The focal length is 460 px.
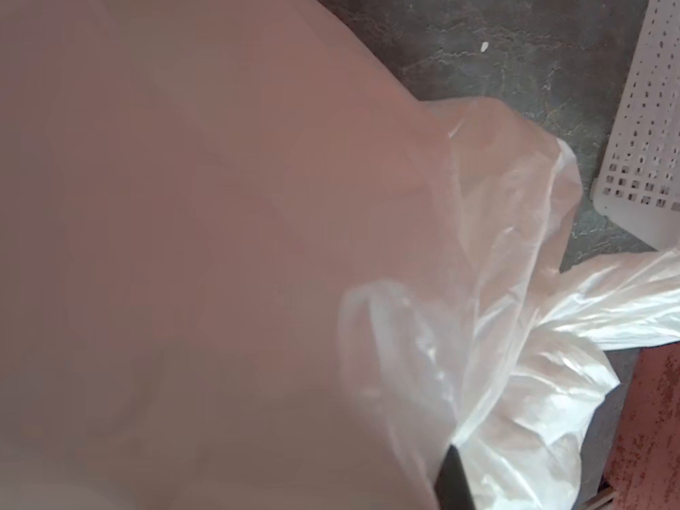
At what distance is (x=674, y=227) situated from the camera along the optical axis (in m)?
0.309

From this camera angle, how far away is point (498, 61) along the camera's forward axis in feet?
0.970

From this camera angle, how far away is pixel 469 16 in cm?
27.2

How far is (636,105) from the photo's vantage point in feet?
1.179

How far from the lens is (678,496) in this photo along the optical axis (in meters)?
0.587

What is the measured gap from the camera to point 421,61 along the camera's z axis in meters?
0.264

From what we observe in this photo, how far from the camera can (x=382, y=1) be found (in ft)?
0.788

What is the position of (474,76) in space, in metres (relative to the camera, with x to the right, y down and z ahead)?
(0.091, -0.112, 0.289)

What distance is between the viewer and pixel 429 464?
0.293 ft

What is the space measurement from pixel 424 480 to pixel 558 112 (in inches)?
13.37

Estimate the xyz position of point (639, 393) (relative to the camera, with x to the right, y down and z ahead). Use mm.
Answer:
(449, 196, 636)

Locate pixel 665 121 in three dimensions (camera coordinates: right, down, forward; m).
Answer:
(0.268, -0.102, 0.329)

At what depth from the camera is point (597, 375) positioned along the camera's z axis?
0.121 metres
